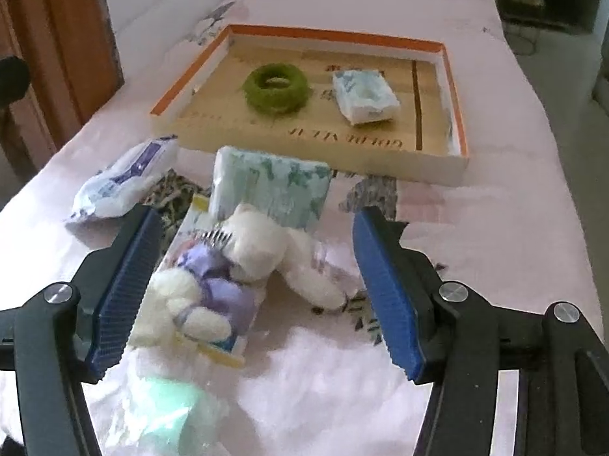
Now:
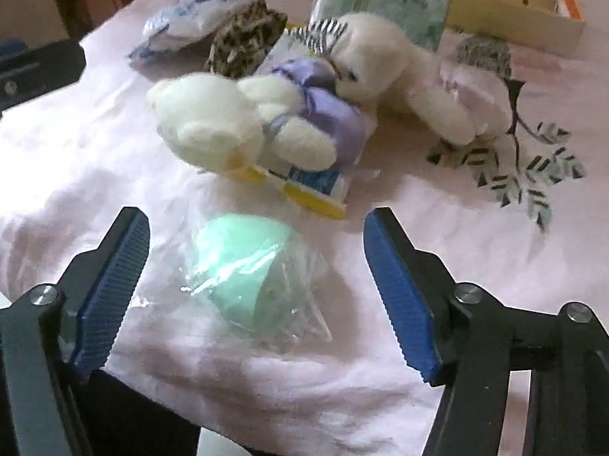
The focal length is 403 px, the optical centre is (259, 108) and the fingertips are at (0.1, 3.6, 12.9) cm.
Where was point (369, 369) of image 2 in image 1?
out of view
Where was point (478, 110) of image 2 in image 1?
[347, 280]
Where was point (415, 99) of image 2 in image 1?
[292, 281]
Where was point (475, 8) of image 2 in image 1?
[364, 157]
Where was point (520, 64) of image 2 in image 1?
[406, 204]
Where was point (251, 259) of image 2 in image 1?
[176, 403]
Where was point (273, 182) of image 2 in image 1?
[188, 344]
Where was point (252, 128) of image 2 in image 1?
[164, 323]
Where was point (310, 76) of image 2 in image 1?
[207, 269]
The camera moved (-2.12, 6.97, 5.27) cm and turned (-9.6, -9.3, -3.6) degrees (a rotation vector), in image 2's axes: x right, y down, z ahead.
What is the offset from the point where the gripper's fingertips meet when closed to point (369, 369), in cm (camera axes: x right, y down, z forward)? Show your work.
In image 1: out of view, so can't triangulate
Estimated depth ≈ 11.3 cm
Right of the camera ≈ 3.8 cm
Down from the camera ≈ 8.9 cm
From the fingertips = (right, down, depth) − fingertips = (3.8, 8.9, 11.3) − (0.1, 3.6, 12.9) = (3.7, 5.3, -1.6) cm
Would closing now pinch that exact spot? no
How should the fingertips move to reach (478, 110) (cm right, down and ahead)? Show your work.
In image 1: (347, 280)
Lens distortion: too large to triangulate
Estimated depth ≈ 17.0 cm
Right of the camera ≈ 10.3 cm
Down from the camera ≈ 0.1 cm
From the fingertips = (right, down, depth) − fingertips = (10.3, 0.1, 17.0) − (0.1, 3.6, 12.9) = (10.2, -3.5, 4.1) cm
Would closing now pinch that exact spot? no
